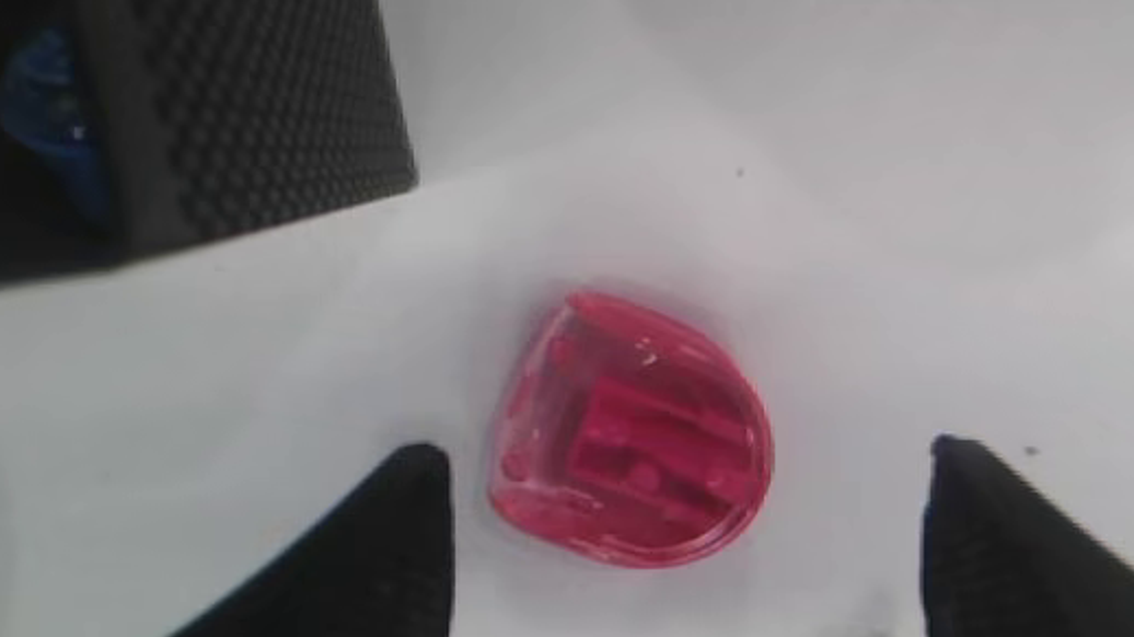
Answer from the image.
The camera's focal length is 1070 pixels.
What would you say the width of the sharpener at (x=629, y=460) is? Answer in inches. About 1.6 in across.
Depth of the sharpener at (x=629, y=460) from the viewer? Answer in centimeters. The depth is 15.7 cm.
